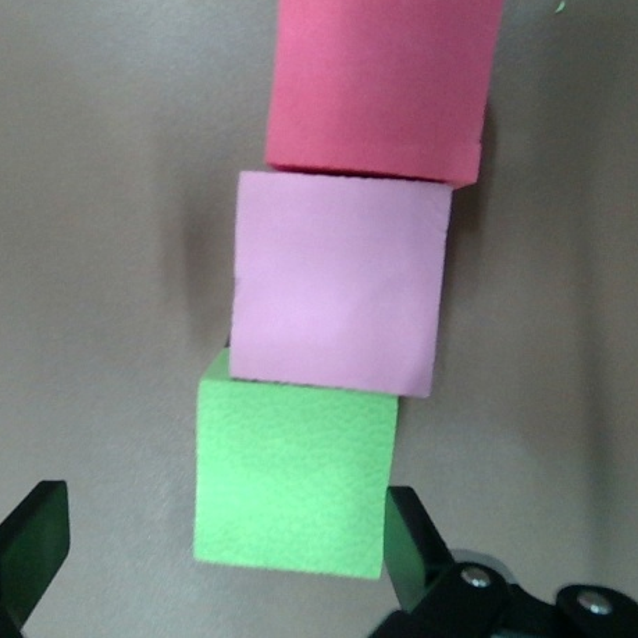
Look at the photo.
Relative to the camera, the green block at pixel (293, 478) sits at a depth of 17 centimetres.
The green block at pixel (293, 478) is roughly 6 centimetres across.
The pink block at pixel (335, 280) lies at a distance from the green block at pixel (293, 478) of about 6 centimetres.
